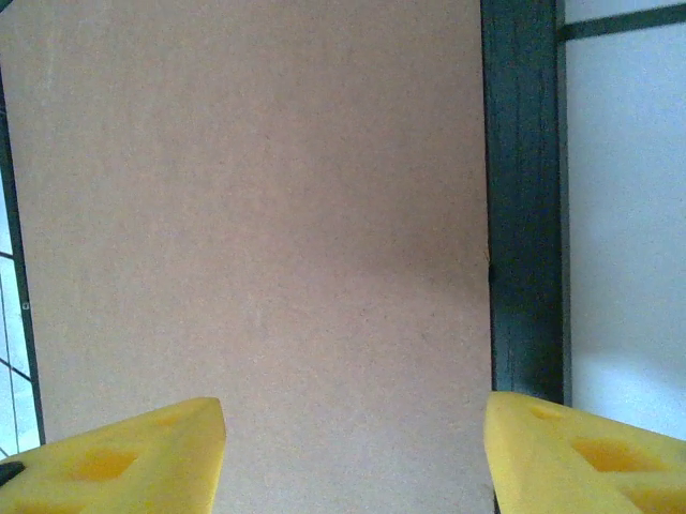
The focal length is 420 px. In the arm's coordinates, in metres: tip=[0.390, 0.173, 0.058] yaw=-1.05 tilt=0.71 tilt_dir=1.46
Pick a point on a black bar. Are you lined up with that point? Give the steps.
Black bar: at (629, 21)
Spot straight below the gripper: (432, 365)
Offset right in the image ≈ 0.048 m
Offset up in the image ≈ 0.086 m
Image right, in the arm's axes = (cos(yaw), sin(yaw)) = (cos(-1.05), sin(-1.05)) = (0.498, -0.867)
Image up, in the arm's axes = (-sin(yaw), cos(yaw)) = (0.867, 0.498)
Move = offset right × image right + offset up × image up = 0.048 × (0.498, -0.867) + 0.086 × (0.867, 0.498) = (0.098, 0.001) m
Goal = tip + move = (0.390, 0.173) + (0.098, 0.001) = (0.488, 0.174) m
Distance to move = √(0.098² + 0.001²) = 0.098 m
Lined up (within 0.02 m)? 0.098 ≥ 0.02, so no
